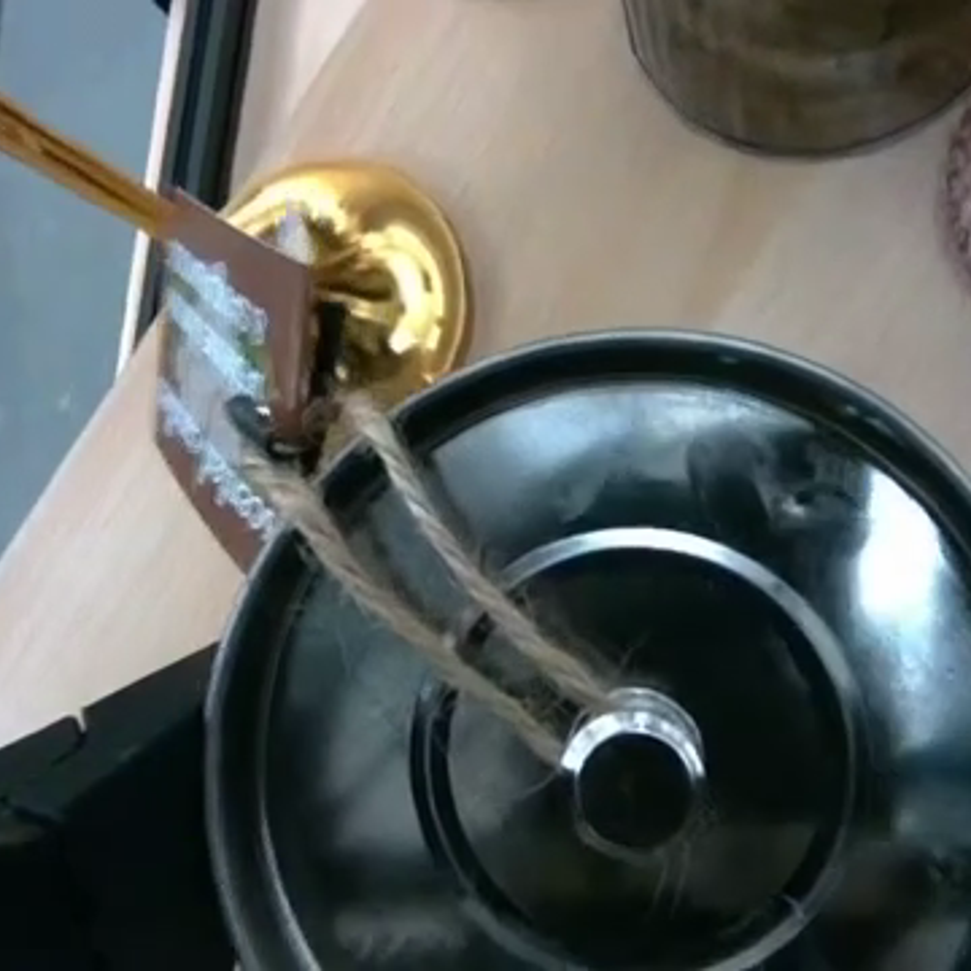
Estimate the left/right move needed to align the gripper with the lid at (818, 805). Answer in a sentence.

The side offset from the fingertips to the lid at (818, 805) works out to 0.012 meters to the right.

